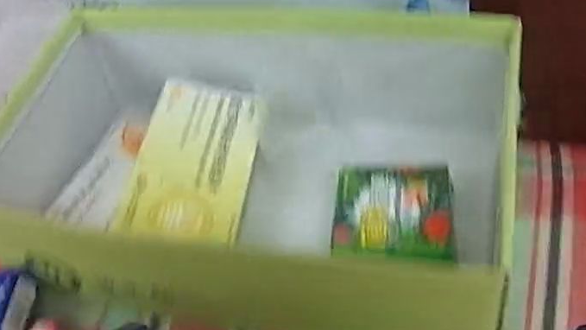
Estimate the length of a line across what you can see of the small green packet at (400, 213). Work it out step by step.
Real span ~ 6.3 cm
Opposite edges: (334, 213), (452, 213)
Apparent span = 452 - 334 = 118 px
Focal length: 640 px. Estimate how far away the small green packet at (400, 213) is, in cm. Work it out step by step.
Depth = focal length * real span / apparent span = 640 * 6.3 / 118 = 34.2 cm
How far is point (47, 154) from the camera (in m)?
0.360
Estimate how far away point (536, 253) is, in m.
0.336
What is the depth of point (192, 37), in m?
0.377
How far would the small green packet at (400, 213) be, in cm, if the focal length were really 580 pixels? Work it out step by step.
Depth = focal length * real span / apparent span = 580 * 6.3 / 118 = 31.0 cm
